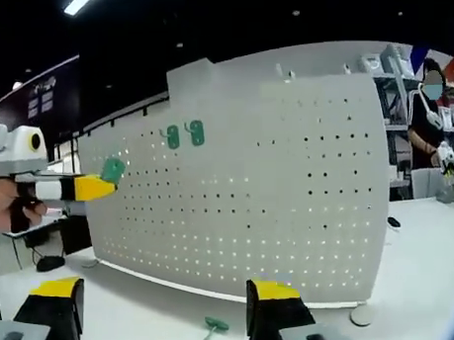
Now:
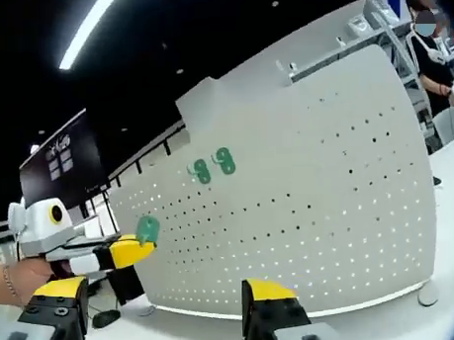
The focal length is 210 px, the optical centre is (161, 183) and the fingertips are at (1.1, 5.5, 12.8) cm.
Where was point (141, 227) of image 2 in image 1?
[106, 167]
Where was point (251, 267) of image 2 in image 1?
[197, 238]
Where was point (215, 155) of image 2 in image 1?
[188, 124]
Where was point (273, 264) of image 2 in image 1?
[218, 240]
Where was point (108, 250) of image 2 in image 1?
[72, 181]
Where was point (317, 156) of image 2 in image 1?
[283, 153]
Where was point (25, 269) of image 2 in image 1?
out of view
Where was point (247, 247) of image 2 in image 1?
[198, 218]
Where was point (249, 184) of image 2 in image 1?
[214, 159]
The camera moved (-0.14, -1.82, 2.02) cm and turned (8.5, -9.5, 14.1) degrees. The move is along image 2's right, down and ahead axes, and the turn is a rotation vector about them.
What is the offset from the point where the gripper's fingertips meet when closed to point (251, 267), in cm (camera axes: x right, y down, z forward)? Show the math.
In image 1: (197, 238)
Lens distortion: too large to triangulate
Depth ≈ 32.2 cm
Right of the camera ≈ 15.8 cm
Down from the camera ≈ 14.7 cm
From the fingertips = (right, down, depth) - fingertips = (15.8, 14.7, 32.2) - (1.1, 5.5, 12.8) = (14.7, 9.2, 19.4) cm
Between the fingers? no
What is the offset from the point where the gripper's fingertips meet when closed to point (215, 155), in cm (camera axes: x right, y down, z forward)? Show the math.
In image 1: (188, 124)
Lens distortion: small
Without the rotation = (188, 124) rotated by (-8.5, 9.5, -14.1) degrees = (211, 146)
Shift in y = 146 - 155 = -9 px, too small to triangulate
Depth ≈ 34.4 cm
Right of the camera ≈ 9.0 cm
Down from the camera ≈ -4.7 cm
From the fingertips = (right, down, depth) - fingertips = (9.0, -4.7, 34.4) - (1.1, 5.5, 12.8) = (7.9, -10.2, 21.6) cm
Between the fingers? no
